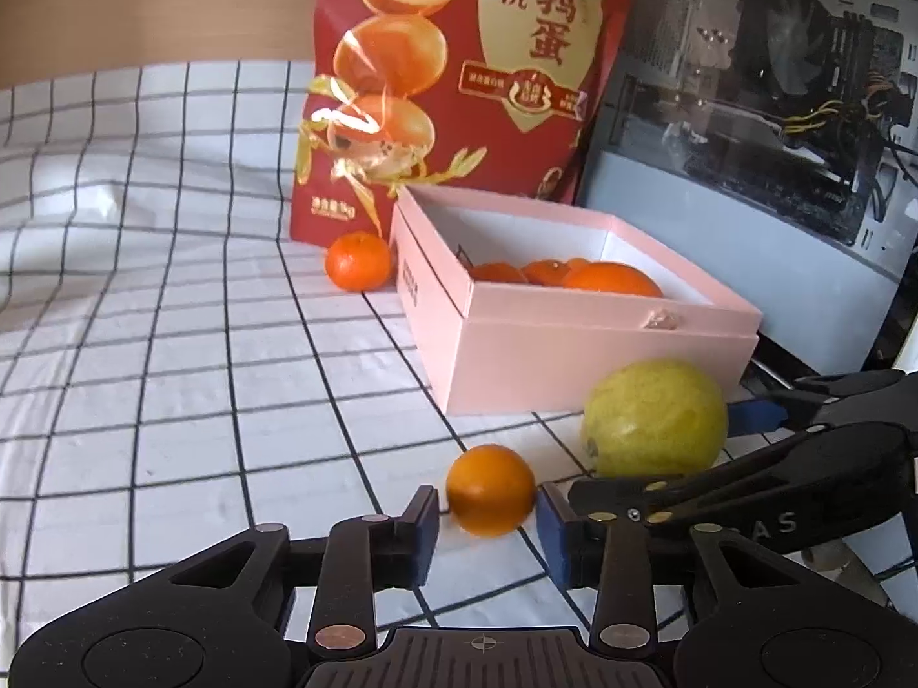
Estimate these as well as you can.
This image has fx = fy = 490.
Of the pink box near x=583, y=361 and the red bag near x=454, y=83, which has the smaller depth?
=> The pink box is closer to the camera.
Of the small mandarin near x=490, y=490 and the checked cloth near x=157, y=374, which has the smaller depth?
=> The small mandarin is closer to the camera.
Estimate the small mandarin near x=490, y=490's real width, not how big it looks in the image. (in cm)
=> 2.9 cm
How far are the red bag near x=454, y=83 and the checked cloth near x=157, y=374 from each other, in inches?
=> Best guess: 11.5 in.
